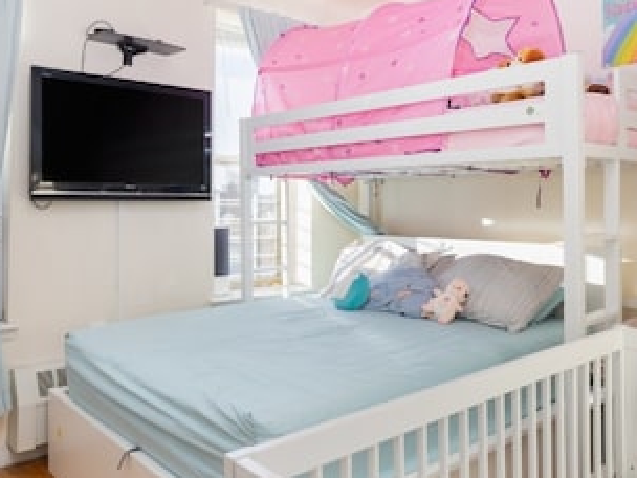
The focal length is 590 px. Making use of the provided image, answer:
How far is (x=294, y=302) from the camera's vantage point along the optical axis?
3.00 metres

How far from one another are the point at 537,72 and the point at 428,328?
3.64 ft

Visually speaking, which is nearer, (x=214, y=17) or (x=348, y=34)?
(x=348, y=34)

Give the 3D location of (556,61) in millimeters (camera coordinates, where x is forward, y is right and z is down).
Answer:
(1792, 734, -552)

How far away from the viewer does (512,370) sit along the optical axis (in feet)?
4.53

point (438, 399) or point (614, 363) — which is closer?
point (438, 399)

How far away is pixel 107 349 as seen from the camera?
2.21 m

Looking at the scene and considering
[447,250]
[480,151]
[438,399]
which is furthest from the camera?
[447,250]

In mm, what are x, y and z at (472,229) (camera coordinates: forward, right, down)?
(3410, 886, -65)

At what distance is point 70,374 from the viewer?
7.91 ft

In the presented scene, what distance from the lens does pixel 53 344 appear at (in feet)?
9.21

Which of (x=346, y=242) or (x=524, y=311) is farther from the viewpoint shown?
(x=346, y=242)

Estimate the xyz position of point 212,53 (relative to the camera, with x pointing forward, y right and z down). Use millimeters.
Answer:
(3297, -614, -1079)

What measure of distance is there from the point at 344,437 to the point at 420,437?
0.63ft

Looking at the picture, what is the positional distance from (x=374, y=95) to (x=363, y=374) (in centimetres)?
109

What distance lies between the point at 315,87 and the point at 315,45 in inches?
9.6

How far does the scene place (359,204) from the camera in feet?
13.1

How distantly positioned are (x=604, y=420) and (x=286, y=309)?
4.80 ft

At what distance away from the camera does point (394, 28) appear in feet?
8.20

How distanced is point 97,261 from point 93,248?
0.07 m

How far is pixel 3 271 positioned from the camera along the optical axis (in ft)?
8.73

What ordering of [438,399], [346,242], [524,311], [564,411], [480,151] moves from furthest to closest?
[346,242]
[524,311]
[480,151]
[564,411]
[438,399]

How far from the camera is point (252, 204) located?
337cm
